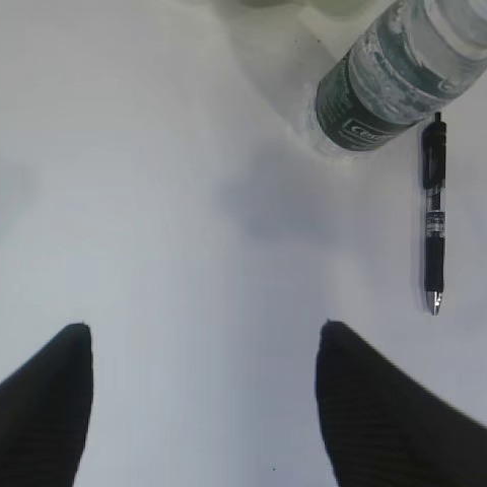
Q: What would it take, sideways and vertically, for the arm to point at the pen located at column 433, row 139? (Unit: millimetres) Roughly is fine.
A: 168 millimetres right and 2 millimetres up
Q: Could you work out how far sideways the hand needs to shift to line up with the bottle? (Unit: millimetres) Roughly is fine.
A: 105 millimetres right
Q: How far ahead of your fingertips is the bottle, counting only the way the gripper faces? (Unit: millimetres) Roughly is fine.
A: 149 millimetres
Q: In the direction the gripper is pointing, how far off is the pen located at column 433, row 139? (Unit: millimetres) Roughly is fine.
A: 262 millimetres
